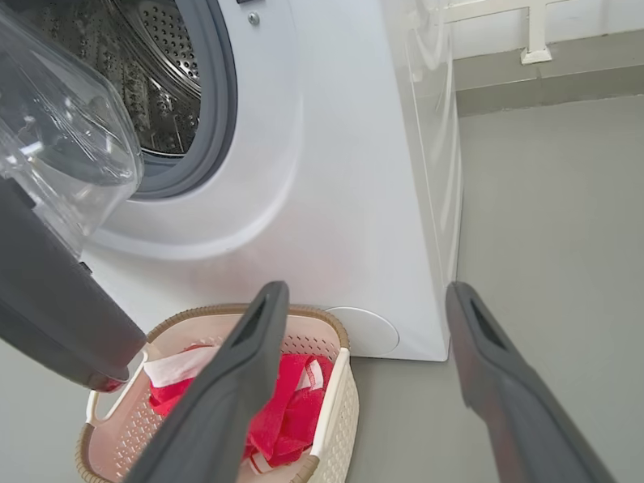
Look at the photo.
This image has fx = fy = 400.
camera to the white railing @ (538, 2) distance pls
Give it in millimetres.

1010 mm.

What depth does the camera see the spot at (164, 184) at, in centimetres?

Approximately 46.7 cm.

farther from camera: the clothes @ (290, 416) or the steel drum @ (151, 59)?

The steel drum is farther.

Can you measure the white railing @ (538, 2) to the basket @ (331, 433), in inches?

It comes to 45.7 in.

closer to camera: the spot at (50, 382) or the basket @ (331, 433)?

The basket @ (331, 433), it seems.

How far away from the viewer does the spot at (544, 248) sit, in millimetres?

Roughly 651 mm.

